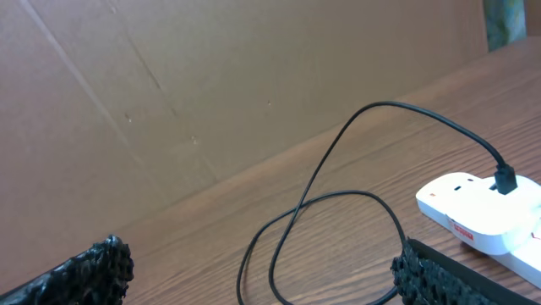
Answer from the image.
1. Sideways move to line up with the black plug near x=504, y=174, please. Report lengths in m. Roughly is fine. Tell me briefly.
Close to 0.19m right.
2. Compute the distance along the gripper's forward axis from the finger tips to the white adapter near x=491, y=219. Report lengths in m. Roughly is fine. Tell me briefly.
0.10m or so.
3. Does the white adapter near x=491, y=219 lie left or right of the jaws? Tell me briefly.
Right, as far as I can tell.
4. Report the distance the black plug near x=504, y=174 lies ahead of the fingertips along the gripper's heading. Report lengths in m. Roughly is fine. Tell me briefly.
About 0.12m, forward only.
